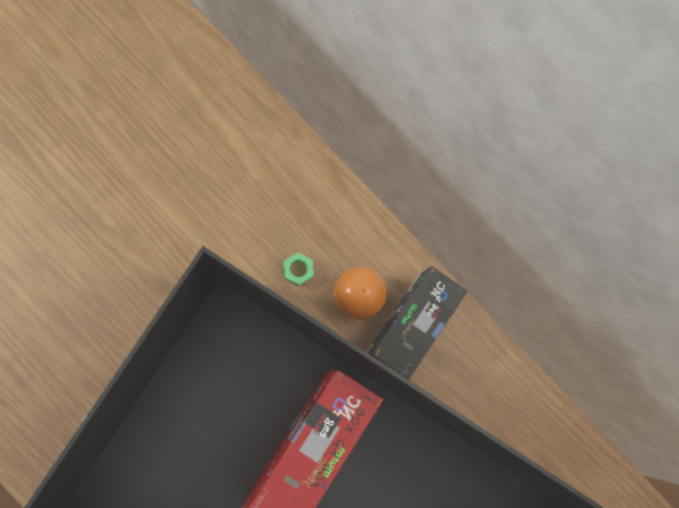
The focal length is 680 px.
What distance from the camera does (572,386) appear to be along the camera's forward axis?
1460 mm

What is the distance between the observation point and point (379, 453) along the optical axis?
90.4 centimetres

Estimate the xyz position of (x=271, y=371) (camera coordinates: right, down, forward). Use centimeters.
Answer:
(-9.3, 16.2, 90.8)

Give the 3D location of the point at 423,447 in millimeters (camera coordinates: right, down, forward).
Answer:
(114, 266, 911)

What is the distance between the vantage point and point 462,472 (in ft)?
2.989

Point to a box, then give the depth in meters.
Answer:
(417, 322), 0.865 meters

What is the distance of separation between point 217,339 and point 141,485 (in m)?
0.218

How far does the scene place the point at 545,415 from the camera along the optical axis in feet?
3.083

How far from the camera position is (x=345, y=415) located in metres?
0.760

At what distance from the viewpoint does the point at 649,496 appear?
3.069ft

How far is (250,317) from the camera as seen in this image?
0.918 metres

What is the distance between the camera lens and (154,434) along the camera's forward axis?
0.876 m
